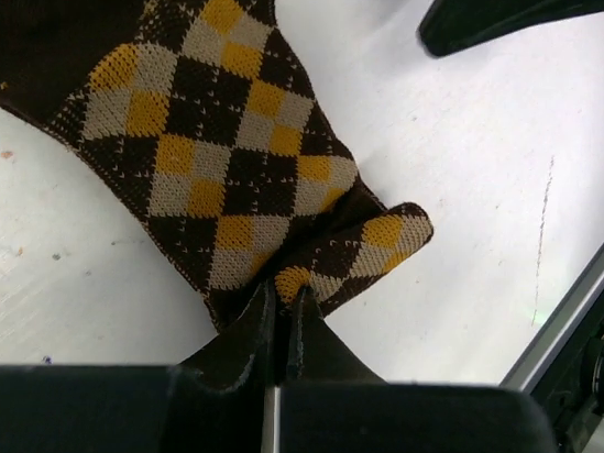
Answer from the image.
- Please report the distance between the lens and the spot at pixel (226, 198). In mm, please.
= 142
- i need the depth for the spot at pixel (571, 85)
In mm, please.
= 252
- Which is the more faraway one, the spot at pixel (11, 330) or the spot at pixel (316, 84)?
= spot at pixel (316, 84)
